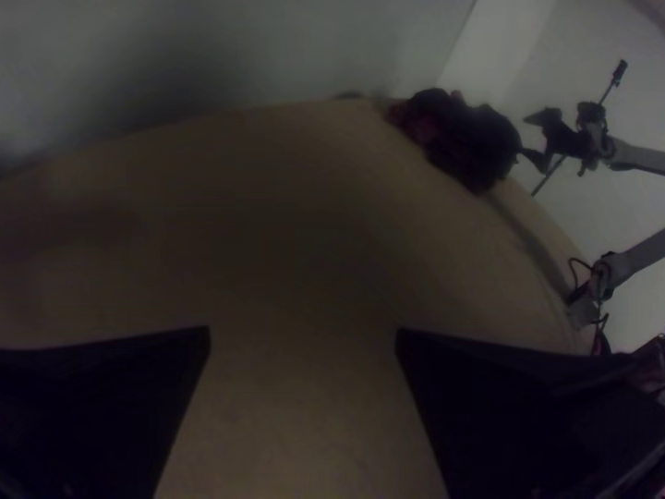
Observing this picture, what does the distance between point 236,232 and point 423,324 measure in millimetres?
242

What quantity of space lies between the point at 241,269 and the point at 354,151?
1.056 feet

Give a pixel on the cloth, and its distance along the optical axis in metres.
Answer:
(466, 139), 0.603 metres

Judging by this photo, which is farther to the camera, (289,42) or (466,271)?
(289,42)

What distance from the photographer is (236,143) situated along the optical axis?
0.457 metres

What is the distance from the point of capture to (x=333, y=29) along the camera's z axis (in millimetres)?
621

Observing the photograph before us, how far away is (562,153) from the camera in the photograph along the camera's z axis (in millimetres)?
523

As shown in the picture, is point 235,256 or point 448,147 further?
point 448,147

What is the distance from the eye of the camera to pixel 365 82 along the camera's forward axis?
84.5 cm

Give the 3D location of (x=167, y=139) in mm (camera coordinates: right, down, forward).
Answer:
(-246, -168, 416)

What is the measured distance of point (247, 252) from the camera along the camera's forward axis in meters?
0.341

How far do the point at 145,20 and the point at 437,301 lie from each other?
61.3 centimetres

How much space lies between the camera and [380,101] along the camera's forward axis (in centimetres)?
75.2

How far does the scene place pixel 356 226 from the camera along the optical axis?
1.388 ft

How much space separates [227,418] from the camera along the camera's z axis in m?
0.230

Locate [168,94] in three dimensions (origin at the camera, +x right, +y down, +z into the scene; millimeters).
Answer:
(-300, -295, 490)

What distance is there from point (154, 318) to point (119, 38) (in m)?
0.448

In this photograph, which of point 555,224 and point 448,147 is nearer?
point 448,147
